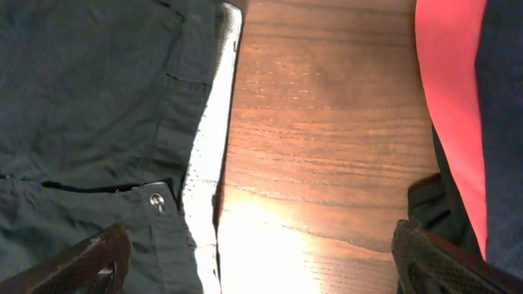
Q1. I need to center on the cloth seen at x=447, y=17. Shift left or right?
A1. right

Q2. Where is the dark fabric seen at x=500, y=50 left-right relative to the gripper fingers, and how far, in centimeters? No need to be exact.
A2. 17 centimeters to the right, approximately.

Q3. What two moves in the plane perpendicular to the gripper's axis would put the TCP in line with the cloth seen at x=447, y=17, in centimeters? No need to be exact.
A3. You'd move 14 centimeters to the right and 8 centimeters up.

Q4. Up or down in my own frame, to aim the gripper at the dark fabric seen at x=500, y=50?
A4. Move up.

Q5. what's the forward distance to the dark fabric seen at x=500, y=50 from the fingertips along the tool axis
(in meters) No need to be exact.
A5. Something like 0.13 meters.

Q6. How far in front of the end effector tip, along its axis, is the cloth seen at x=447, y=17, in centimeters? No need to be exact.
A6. About 15 centimeters, forward only.

